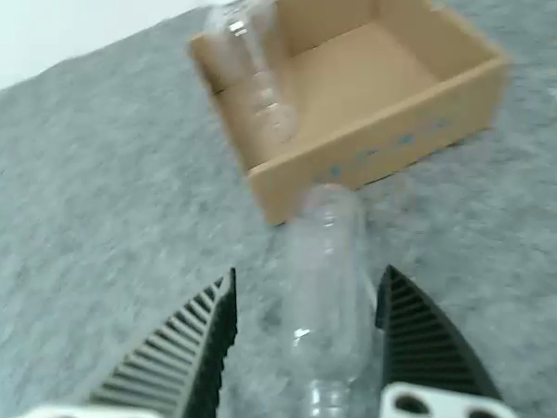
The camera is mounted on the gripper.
From the camera, how far is the point at <274, 40> in cm?
Seen from the camera, the point at <274, 40> lies at a depth of 26.1 centimetres.
What is the depth value of the point at <325, 110> in cm?
Measured from the camera, the point at <325, 110> is 31.7 centimetres away.
Which is further off, the point at <326, 114> or the point at <184, 268>?
When the point at <326, 114> and the point at <184, 268> are compared by camera distance, the farther is the point at <326, 114>.
Find the real distance, not the image one, between the point at <431, 218> and the point at <184, 268>. (in cm)
Measured in 3D, the distance from the point at <431, 218> to the point at <184, 268> is 15.5 centimetres.
Check whether the distance from the camera to the point at <507, 165> is below 40 centimetres. Yes or no?
Yes.
Estimate the real-world distance between the point at <274, 40> and the point at <507, 165>. (in cm)
Taking depth into account, the point at <274, 40> and the point at <507, 165> are 16.1 centimetres apart.
Distance, the point at <325, 110> to the point at <326, 114> in cm?
The distance from the point at <325, 110> to the point at <326, 114> is 0.5 centimetres.
What depth would a depth sensor at the camera report for the point at <431, 218> in cm?
The point at <431, 218> appears at a camera distance of 24.5 centimetres.
